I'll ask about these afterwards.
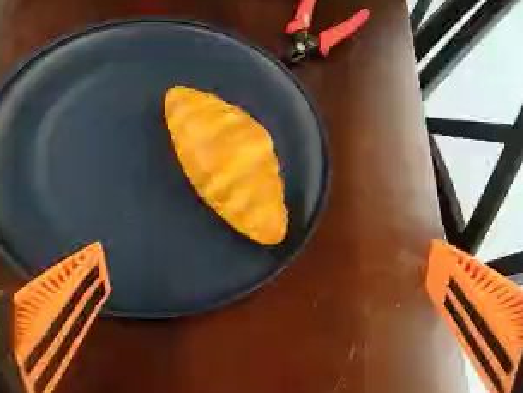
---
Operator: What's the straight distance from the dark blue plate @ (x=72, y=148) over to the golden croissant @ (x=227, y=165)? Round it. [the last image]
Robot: 13 centimeters.
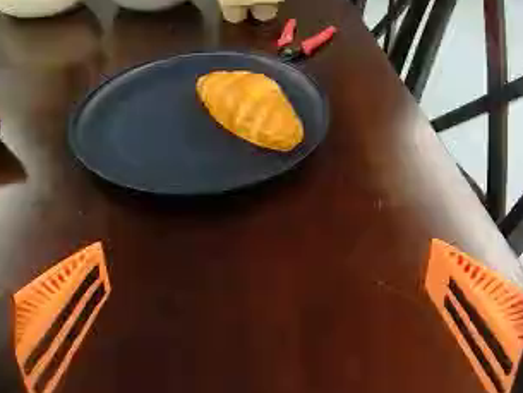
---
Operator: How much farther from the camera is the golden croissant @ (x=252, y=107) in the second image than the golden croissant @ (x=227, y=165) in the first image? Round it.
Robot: 10 centimeters.
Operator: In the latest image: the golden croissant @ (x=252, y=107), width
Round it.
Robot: 6 centimeters.
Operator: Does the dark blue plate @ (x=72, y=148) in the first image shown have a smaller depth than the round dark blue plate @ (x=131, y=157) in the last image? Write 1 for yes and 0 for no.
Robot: 1
